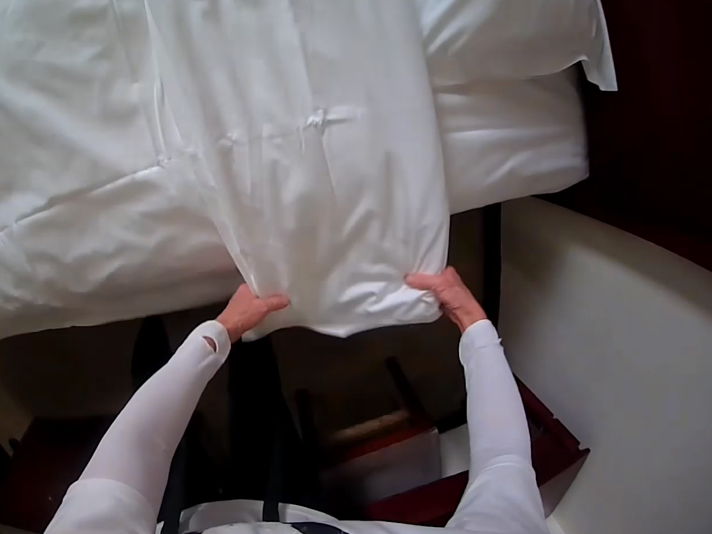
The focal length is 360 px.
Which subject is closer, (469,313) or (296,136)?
(296,136)

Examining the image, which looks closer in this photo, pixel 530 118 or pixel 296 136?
pixel 296 136

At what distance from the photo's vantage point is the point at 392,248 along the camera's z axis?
53.7 cm

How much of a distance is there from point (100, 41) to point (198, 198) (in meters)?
0.26

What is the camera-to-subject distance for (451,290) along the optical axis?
0.54m

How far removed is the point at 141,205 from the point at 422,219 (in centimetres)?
40.2

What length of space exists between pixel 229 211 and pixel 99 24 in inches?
12.83

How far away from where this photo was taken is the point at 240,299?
0.51m

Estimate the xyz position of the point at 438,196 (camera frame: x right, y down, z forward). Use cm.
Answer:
(12.5, -10.1, 51.3)

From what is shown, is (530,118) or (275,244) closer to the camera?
(275,244)

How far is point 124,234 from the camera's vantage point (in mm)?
422

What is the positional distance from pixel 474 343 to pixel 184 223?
0.44 metres

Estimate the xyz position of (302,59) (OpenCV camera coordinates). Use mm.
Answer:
(-58, -263, 394)

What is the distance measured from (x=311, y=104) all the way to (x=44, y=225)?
0.41 meters

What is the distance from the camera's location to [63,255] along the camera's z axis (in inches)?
15.46

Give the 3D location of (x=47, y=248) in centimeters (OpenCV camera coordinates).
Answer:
(-44.2, -1.9, 37.3)

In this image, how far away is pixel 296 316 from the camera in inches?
23.44

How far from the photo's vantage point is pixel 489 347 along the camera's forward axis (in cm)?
46.8

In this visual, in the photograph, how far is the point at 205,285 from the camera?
2.118 ft

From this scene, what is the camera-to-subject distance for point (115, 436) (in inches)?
9.84

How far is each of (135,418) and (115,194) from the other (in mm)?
288
